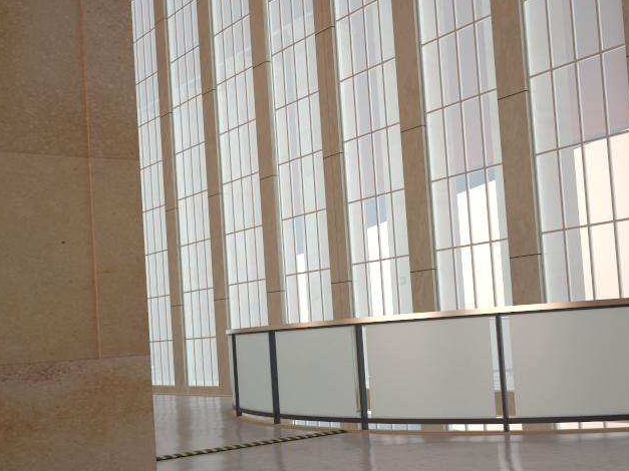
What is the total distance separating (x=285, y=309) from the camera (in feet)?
87.4

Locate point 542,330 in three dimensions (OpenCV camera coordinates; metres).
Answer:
(3.14, 1.31, 12.10)

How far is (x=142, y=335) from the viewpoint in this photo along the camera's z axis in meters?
9.32

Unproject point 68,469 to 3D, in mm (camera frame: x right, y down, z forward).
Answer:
(-2412, 2301, 8679)

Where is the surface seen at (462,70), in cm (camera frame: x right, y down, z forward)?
(344, -381, 2072)

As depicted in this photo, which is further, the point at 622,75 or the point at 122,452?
the point at 622,75

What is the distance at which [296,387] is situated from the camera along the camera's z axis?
1497 cm

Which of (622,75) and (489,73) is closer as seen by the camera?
(622,75)

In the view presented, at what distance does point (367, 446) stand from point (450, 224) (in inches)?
391

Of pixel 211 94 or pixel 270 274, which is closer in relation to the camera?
pixel 270 274

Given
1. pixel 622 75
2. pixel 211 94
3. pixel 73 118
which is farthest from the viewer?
pixel 211 94

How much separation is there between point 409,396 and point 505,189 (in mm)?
7668

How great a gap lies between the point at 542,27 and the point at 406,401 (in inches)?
376

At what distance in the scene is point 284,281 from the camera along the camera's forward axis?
26715mm

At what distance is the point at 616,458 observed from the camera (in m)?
9.36

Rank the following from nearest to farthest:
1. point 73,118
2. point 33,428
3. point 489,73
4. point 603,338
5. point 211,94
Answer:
point 33,428 < point 73,118 < point 603,338 < point 489,73 < point 211,94

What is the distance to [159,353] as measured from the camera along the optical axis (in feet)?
110

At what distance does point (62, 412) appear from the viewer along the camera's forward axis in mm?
8724

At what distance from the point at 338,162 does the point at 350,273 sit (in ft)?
9.94

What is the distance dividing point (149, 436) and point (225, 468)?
5.72ft

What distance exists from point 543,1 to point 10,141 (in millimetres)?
13267

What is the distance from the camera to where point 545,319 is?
12097 millimetres

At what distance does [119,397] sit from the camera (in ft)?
29.8
